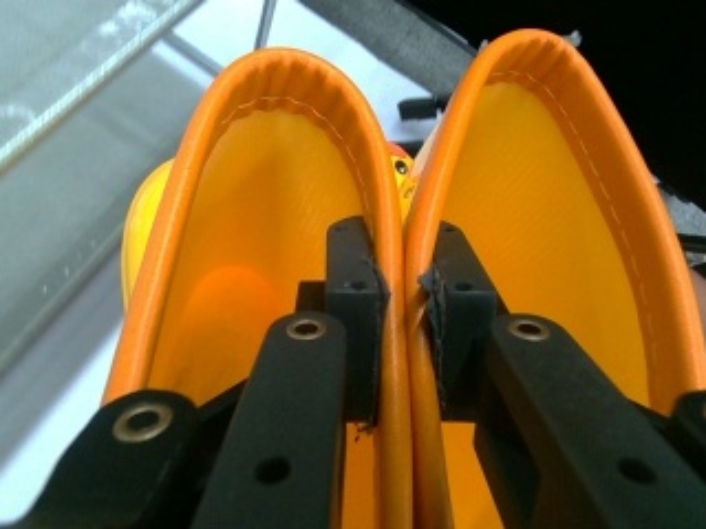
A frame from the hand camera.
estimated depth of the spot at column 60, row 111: 23.7 centimetres
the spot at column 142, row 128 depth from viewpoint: 43.9 centimetres
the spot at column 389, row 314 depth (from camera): 9.1 centimetres
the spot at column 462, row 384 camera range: 8.6 centimetres
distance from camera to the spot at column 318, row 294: 9.5 centimetres
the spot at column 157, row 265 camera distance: 9.4 centimetres
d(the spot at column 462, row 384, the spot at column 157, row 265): 6.2 centimetres
